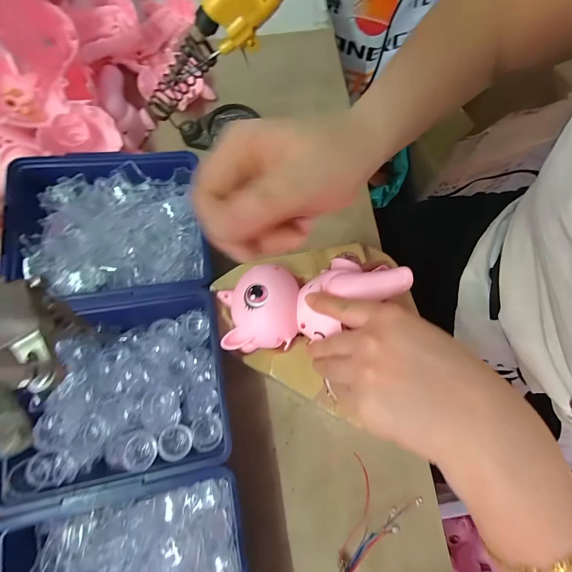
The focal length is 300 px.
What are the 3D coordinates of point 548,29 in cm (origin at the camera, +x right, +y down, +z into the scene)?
(19.9, -19.5, 22.3)

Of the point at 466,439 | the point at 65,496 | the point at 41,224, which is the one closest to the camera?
the point at 466,439

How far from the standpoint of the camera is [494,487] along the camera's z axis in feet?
0.430

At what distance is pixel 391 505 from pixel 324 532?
2.49 inches

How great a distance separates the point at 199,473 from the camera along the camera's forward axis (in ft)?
0.758

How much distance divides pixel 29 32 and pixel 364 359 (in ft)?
1.365

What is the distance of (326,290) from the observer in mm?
235

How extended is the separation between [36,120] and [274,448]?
390 mm

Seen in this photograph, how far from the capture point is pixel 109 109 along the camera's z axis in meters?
0.355

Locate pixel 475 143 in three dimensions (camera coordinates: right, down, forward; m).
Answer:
(0.437, -0.326, 0.676)

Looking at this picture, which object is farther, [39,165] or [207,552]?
[39,165]

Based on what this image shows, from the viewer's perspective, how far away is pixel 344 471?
0.894 feet

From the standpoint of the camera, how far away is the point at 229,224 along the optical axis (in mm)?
135

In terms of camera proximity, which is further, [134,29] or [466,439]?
[134,29]

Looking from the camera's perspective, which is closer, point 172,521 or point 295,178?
point 295,178

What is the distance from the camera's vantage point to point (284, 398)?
29.7 cm

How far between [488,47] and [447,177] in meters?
0.628

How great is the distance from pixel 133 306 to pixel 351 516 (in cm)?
26.4

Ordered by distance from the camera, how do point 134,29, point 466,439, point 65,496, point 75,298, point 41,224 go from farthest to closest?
point 134,29 > point 41,224 > point 75,298 > point 65,496 > point 466,439

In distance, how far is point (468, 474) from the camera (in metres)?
0.135

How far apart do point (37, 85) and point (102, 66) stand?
8.3 centimetres

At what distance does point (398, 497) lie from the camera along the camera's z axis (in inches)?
10.40

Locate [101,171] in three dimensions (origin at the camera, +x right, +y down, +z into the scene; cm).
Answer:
(-17.4, -10.8, 30.6)
